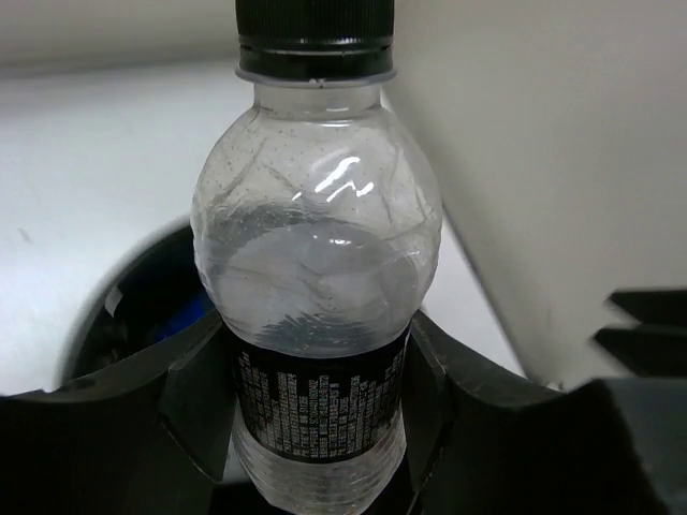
Query: does the spot at pixel (517,94) sit further than 30 cm away from the lens
Return a boolean.
Result: true
Query: How far into the scene is the spot at pixel (234,409), counting from the camera?
Result: 12.9 cm
Query: what is distance of the spot at pixel (112,53) to the camera
Result: 51.7 cm
Query: So which is further, the spot at pixel (265,383) or the spot at pixel (527,399)?
Result: the spot at pixel (265,383)
Query: Estimate the distance between the camera and the spot at pixel (282,175).
Result: 8.2 cm
Query: Can you tell how far the spot at pixel (289,119) is from the camera?
Result: 8.3 cm
Query: Could you tell me how far apart the spot at pixel (234,409) and the spot at pixel (289,119) really are?
Result: 8.9 cm
Query: Estimate the true distance between the spot at pixel (265,383) and the spot at pixel (282,175).
Result: 5.0 cm
